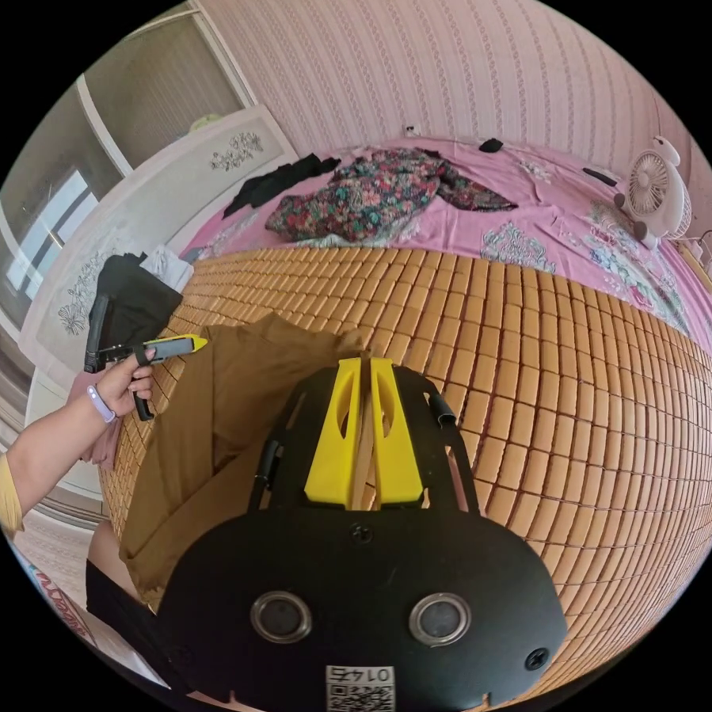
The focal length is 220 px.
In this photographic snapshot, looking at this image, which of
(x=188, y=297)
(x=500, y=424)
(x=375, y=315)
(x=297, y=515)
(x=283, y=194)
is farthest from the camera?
(x=283, y=194)

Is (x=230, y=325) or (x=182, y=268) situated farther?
(x=182, y=268)

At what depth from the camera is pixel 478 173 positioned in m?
0.414

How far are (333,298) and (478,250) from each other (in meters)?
0.230

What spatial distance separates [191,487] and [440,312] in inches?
15.61

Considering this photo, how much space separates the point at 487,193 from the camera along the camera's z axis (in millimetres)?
351

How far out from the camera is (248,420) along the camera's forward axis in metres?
0.253

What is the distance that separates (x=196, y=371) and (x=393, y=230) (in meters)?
0.419

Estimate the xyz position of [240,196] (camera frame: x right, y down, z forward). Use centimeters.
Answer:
(-57.1, -78.3, 84.4)

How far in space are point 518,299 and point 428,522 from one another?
27.8 cm

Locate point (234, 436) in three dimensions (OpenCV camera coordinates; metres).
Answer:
(-0.152, 0.100, 0.245)

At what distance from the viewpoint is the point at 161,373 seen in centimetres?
38.1

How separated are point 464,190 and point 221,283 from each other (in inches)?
23.52

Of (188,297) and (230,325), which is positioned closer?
(230,325)

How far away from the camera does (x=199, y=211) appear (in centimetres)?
81.0

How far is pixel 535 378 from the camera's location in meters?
0.179

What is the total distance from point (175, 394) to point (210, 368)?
94mm

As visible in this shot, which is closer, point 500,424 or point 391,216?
point 500,424

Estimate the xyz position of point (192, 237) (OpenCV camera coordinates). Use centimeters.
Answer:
(-81.1, -58.2, 83.5)

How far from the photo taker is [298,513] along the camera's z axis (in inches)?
1.87

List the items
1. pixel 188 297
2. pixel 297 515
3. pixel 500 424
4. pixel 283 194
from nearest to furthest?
pixel 297 515 < pixel 500 424 < pixel 188 297 < pixel 283 194

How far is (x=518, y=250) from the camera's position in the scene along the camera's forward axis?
261 mm

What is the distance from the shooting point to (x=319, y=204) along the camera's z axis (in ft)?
1.245
